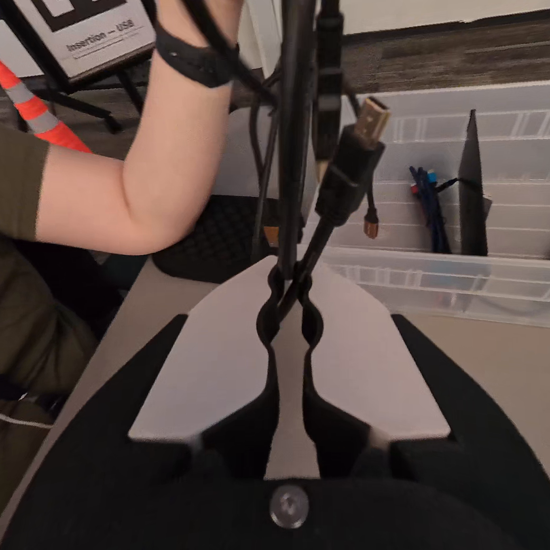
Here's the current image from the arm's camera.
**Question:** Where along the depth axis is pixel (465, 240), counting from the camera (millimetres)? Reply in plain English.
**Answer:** 296 mm from the camera.

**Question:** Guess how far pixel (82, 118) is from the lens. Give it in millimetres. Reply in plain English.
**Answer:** Estimated at 2504 mm.

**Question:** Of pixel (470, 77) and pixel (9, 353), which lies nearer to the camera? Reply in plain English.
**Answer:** Pixel (9, 353) is in front.

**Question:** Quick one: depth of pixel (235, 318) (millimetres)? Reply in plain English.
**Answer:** 95 mm or so.

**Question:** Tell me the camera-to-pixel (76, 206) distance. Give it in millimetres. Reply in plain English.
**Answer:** Around 349 mm.

